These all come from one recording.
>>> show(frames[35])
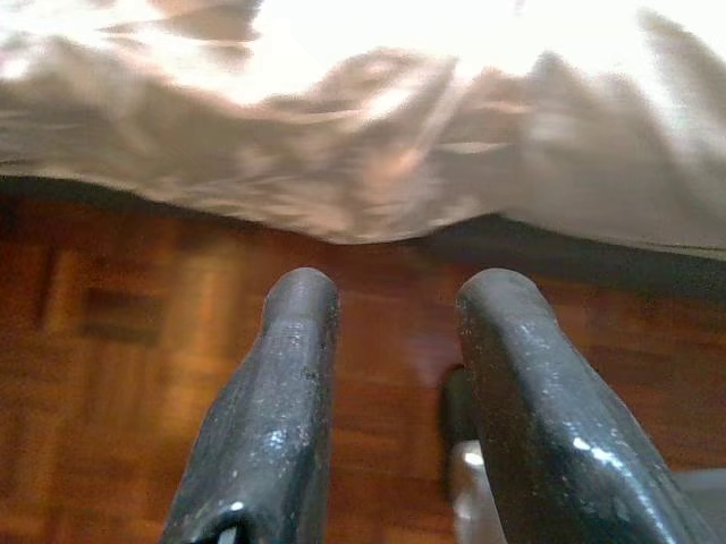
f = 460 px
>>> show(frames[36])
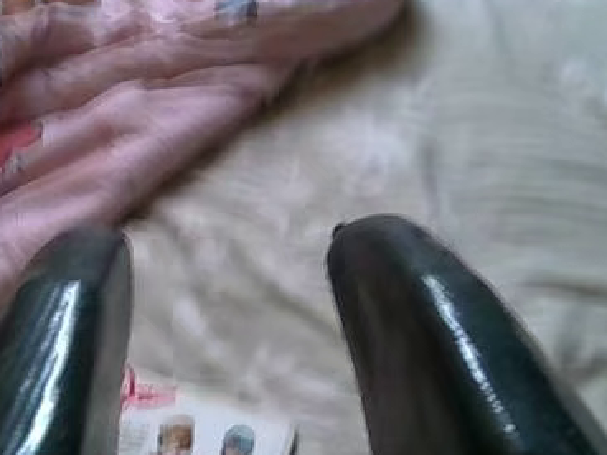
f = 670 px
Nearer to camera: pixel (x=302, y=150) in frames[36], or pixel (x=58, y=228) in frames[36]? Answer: Pixel (x=58, y=228) in frames[36] sits closer.
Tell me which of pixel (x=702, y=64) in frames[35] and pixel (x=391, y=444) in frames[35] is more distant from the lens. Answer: Pixel (x=391, y=444) in frames[35], by depth.
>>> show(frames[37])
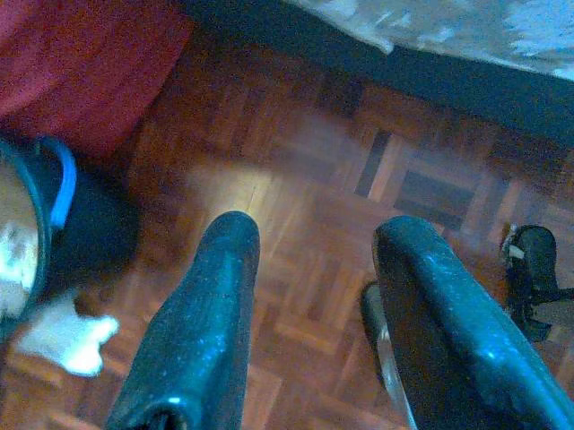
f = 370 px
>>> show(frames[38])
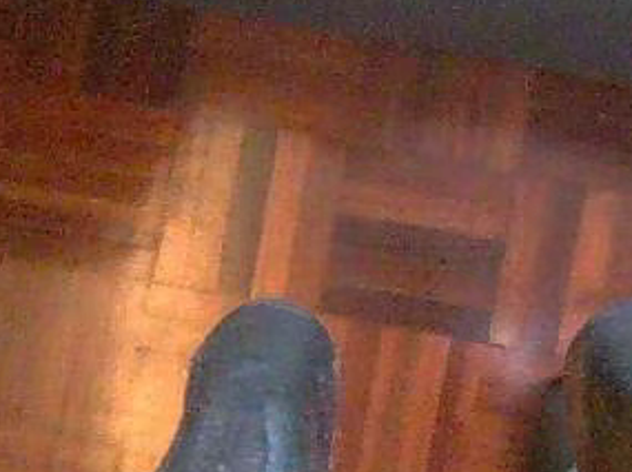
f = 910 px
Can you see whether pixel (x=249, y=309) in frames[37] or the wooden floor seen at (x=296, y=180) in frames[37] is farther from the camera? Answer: The wooden floor seen at (x=296, y=180) in frames[37] is further.
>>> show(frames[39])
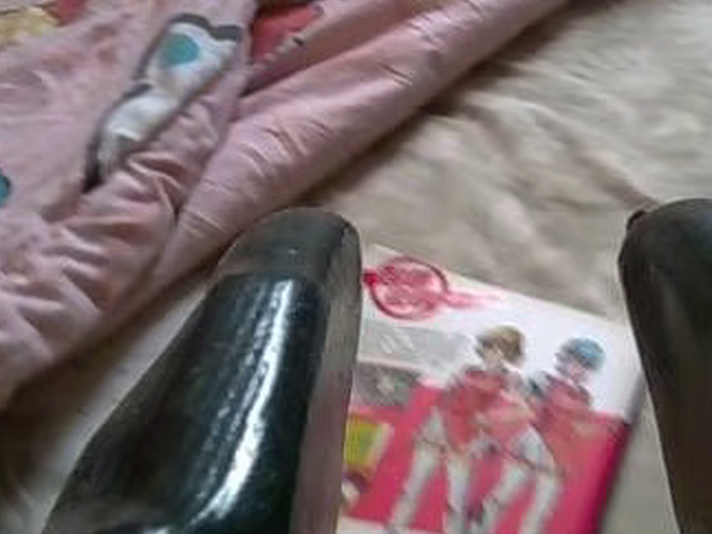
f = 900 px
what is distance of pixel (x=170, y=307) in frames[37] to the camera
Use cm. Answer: I'd say 6.2 centimetres.
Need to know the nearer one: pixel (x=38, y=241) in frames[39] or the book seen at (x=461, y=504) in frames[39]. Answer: Should be the book seen at (x=461, y=504) in frames[39].
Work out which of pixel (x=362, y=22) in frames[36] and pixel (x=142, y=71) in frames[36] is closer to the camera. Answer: pixel (x=142, y=71) in frames[36]
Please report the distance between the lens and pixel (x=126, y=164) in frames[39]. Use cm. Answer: I'd estimate 44.4 centimetres.
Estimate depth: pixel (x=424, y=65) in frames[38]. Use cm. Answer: Somewhere near 66.7 centimetres.
